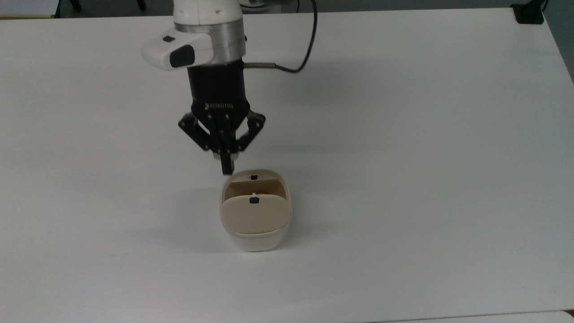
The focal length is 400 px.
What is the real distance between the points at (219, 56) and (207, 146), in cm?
15.2
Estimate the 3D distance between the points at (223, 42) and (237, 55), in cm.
2.9
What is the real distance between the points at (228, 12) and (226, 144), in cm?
19.0
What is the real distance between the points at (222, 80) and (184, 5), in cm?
10.0
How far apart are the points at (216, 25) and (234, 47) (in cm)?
3.6
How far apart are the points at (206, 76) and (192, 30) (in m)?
0.059
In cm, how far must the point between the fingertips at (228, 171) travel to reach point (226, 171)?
1.1
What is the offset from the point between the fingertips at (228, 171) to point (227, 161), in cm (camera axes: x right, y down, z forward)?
0.1, -1.5, -2.1
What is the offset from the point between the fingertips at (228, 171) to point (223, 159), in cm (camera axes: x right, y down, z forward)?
-0.5, -1.9, -2.3
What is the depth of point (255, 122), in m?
0.568
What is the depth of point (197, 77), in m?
0.521
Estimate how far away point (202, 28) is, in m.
0.477
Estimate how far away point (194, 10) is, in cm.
47.1
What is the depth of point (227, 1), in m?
0.478
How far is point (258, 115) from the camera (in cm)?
57.9
